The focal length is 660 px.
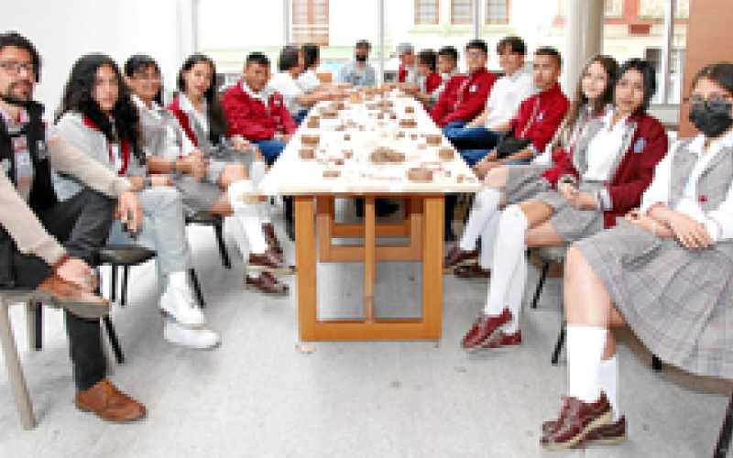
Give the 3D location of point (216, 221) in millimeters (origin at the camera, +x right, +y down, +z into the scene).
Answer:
(-663, -34, 2922)

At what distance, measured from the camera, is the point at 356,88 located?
6.47m

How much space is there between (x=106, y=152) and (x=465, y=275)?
170cm

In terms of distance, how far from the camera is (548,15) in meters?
10.4

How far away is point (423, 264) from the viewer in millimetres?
2453

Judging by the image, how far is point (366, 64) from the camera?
7672 millimetres

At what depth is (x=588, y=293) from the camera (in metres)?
1.70

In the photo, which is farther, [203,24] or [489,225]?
[203,24]

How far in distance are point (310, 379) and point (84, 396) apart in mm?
698

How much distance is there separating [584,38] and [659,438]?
230 inches

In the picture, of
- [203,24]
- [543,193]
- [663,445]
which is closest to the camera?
[663,445]

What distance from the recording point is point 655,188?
1.92 metres

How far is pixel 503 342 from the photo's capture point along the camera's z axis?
2445mm

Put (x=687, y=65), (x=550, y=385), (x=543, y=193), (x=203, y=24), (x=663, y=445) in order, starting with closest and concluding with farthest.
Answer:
(x=663, y=445)
(x=550, y=385)
(x=543, y=193)
(x=687, y=65)
(x=203, y=24)

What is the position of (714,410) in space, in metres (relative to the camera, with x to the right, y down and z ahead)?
(1.05, 0.55, 2.00)

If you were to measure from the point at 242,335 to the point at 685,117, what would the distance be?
2385 millimetres

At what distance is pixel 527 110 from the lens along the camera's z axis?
3.56 m

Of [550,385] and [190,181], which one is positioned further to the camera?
[190,181]

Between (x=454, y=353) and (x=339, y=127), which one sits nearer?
(x=454, y=353)

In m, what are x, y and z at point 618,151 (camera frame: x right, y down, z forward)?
(0.89, -0.28, 2.35)

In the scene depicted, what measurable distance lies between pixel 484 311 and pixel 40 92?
358 cm

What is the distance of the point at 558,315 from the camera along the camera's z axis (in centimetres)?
275

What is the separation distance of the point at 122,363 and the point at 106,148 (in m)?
0.81
